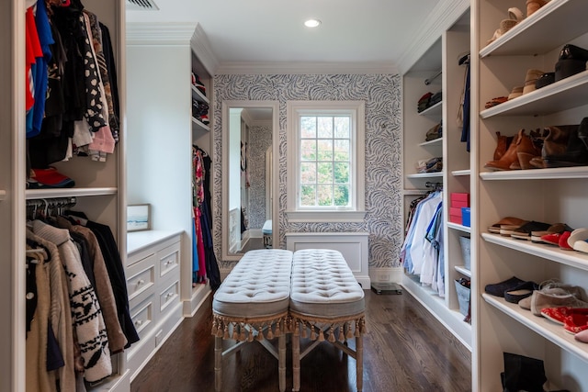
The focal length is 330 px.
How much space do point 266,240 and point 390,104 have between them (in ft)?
7.12

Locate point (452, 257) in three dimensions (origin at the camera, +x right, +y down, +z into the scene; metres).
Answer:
(1.30, 0.50, 2.68)

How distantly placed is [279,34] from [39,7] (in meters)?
2.23

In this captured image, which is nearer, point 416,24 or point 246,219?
point 416,24

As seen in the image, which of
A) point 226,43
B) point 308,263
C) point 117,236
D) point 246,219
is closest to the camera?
point 117,236

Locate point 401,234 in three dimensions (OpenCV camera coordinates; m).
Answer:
(1.26, 0.45, 3.84)

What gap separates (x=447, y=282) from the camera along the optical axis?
269 centimetres

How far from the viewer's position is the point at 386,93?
3.85 meters

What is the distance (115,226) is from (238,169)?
2381 millimetres

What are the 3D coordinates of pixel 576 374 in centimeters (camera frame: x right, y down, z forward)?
(132, 83, 154)

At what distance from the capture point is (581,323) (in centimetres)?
129

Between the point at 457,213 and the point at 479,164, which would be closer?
the point at 479,164

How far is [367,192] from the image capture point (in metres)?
3.88

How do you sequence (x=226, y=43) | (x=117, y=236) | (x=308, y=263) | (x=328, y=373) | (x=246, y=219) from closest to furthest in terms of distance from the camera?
(x=117, y=236) < (x=328, y=373) < (x=308, y=263) < (x=226, y=43) < (x=246, y=219)

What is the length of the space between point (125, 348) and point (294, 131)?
2.90 meters

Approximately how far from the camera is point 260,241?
3.97 meters

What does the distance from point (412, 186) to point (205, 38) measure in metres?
2.70

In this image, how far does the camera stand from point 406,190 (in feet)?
12.4

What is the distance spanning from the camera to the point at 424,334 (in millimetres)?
2568

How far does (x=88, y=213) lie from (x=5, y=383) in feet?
2.66

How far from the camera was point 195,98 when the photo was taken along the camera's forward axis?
135 inches

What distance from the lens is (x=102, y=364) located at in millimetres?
1301

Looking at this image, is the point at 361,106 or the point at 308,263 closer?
the point at 308,263
